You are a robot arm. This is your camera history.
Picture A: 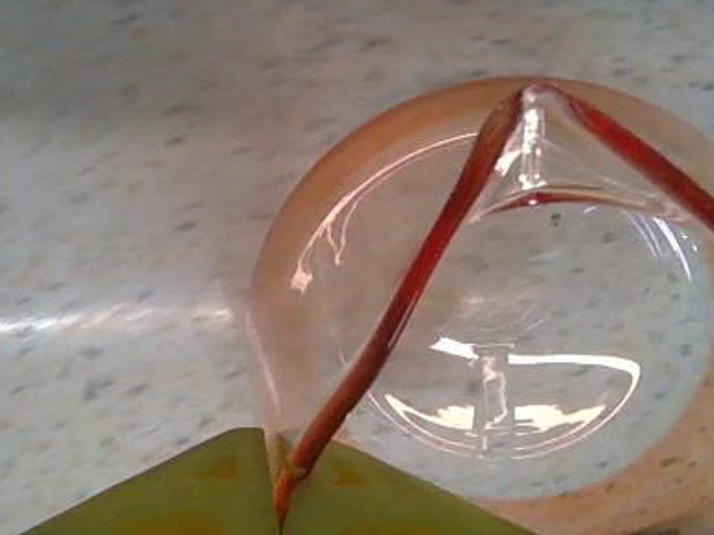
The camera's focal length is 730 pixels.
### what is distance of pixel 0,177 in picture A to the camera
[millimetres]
147 millimeters

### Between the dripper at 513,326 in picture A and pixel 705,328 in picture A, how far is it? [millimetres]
65 millimeters

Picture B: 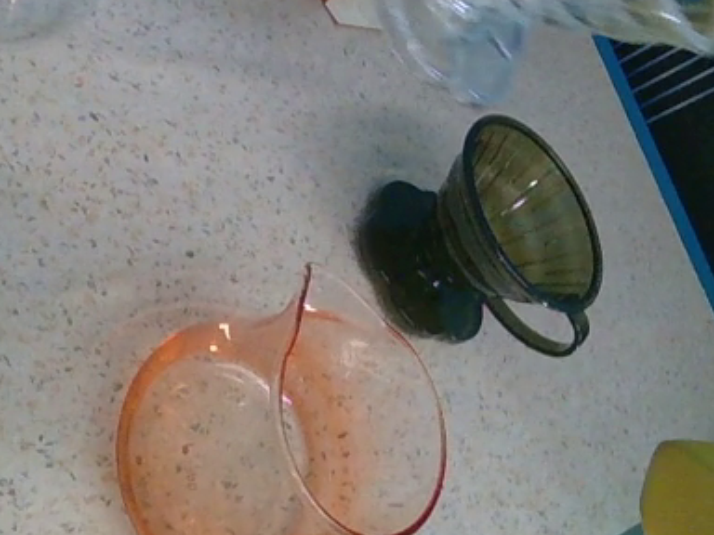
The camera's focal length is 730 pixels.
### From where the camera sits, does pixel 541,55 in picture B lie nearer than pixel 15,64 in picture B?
no

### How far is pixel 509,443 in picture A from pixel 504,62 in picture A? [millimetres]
110 millimeters

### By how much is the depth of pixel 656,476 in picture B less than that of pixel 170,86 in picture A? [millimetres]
53 millimeters

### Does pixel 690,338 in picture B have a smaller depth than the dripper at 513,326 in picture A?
no

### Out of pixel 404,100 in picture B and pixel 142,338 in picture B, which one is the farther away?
pixel 404,100 in picture B

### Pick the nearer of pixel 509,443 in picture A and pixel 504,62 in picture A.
pixel 504,62 in picture A

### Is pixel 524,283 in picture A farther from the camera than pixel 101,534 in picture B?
no

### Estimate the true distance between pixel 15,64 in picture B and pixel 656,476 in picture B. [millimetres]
286 millimeters

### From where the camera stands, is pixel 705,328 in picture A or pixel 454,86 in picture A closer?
pixel 454,86 in picture A

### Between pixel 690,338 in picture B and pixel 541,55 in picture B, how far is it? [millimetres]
273 millimeters

